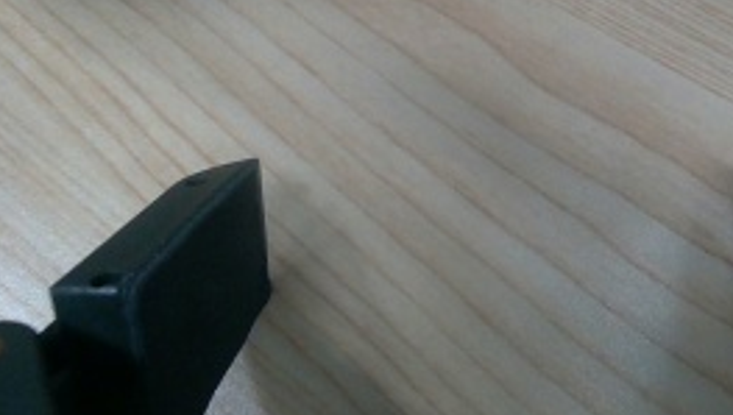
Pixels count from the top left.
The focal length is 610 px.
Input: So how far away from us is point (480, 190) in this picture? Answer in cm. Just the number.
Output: 11.0
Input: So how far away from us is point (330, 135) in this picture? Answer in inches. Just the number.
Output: 4.7
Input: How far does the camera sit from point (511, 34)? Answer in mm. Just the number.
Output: 123
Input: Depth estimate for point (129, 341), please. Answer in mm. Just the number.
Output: 65
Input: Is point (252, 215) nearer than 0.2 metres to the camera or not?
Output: Yep
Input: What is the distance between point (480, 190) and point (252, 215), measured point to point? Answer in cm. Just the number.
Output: 4.3
